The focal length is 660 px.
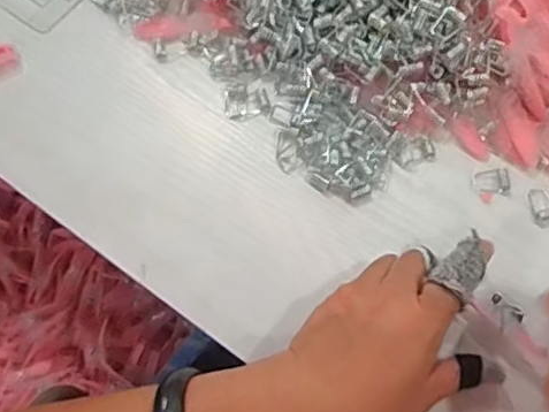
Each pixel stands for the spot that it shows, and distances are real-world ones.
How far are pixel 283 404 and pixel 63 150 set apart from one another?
240 millimetres

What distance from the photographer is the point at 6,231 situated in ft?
2.866

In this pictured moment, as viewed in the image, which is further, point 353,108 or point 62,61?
point 62,61

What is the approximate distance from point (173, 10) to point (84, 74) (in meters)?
0.075

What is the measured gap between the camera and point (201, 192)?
0.437 meters

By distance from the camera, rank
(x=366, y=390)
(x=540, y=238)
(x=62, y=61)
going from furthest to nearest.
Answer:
(x=62, y=61), (x=540, y=238), (x=366, y=390)

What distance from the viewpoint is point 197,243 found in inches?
16.67

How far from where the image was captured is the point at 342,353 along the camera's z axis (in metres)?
0.326

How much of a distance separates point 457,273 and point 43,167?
28.1 centimetres

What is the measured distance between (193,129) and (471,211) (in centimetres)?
19.0

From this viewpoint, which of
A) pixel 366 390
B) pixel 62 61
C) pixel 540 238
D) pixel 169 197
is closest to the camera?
pixel 366 390

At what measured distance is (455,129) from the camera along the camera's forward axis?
430mm

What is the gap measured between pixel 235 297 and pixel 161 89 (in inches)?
6.18

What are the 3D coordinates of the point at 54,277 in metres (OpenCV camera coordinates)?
(-0.266, 0.089, 0.849)

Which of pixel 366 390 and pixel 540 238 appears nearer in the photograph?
pixel 366 390

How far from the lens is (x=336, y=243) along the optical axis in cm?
41.3

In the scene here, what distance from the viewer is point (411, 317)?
0.326 metres

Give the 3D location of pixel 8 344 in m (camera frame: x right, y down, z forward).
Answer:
(-0.311, 0.165, 0.821)

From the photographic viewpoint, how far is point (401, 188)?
1.380 ft

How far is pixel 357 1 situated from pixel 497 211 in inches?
6.40

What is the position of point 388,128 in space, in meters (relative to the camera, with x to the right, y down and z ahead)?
(0.074, -0.051, 0.430)

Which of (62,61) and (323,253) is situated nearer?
(323,253)

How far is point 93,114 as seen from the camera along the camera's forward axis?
0.470 meters
